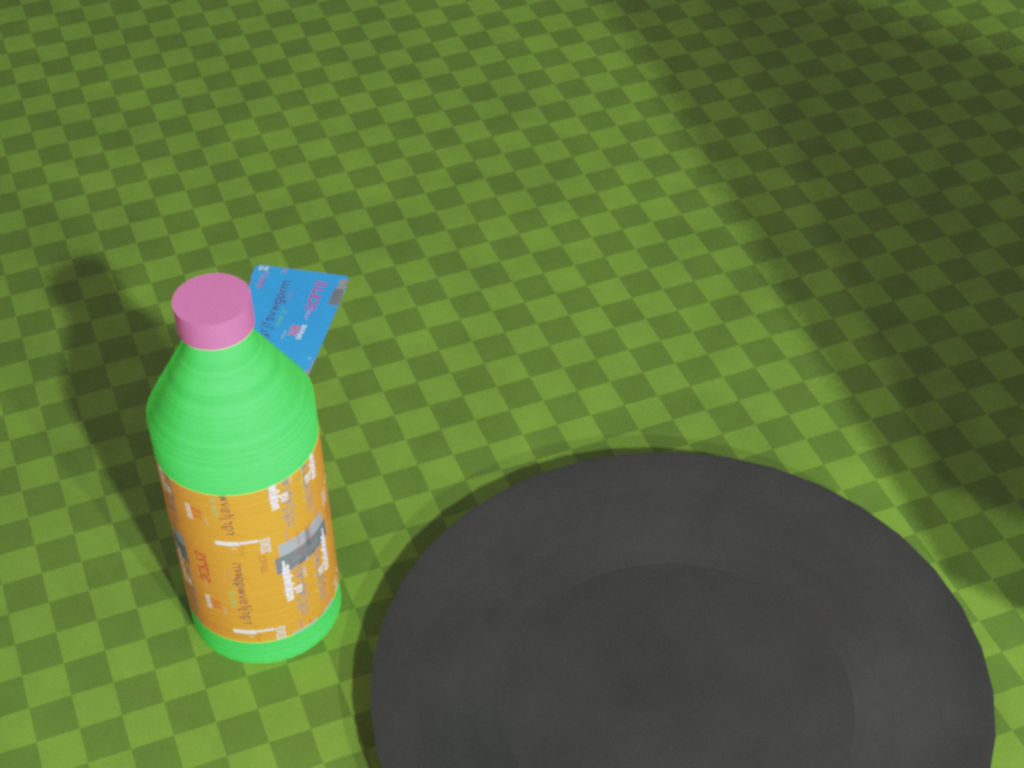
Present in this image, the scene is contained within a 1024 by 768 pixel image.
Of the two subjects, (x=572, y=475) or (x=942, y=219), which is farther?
(x=942, y=219)

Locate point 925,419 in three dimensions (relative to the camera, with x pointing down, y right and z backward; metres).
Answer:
(0.018, 0.207, -0.862)

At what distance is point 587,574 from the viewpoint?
2.585 feet

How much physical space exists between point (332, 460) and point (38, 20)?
1.514ft

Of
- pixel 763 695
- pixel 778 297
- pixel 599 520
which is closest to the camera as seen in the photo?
pixel 763 695

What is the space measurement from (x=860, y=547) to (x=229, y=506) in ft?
0.947

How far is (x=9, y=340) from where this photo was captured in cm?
91.5

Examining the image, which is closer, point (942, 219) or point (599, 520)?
point (599, 520)

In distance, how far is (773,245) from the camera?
96.1 cm

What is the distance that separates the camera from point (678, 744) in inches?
28.44

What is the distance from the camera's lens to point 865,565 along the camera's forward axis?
777mm

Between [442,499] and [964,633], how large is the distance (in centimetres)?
25.0

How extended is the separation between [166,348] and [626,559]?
0.920 feet

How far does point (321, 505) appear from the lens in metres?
0.725

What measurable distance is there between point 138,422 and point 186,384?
8.39 inches

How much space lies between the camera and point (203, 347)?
65.3 cm

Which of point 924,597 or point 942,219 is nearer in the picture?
point 924,597

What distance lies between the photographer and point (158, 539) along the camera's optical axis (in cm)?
81.3

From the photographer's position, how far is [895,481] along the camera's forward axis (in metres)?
0.832

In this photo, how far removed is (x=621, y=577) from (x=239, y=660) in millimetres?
176

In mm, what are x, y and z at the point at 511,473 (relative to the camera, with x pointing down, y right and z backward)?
(44, 0, -840)

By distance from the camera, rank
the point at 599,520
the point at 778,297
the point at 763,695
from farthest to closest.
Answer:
the point at 778,297, the point at 599,520, the point at 763,695

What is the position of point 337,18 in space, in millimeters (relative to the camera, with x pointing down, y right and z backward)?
(-241, -115, -1135)
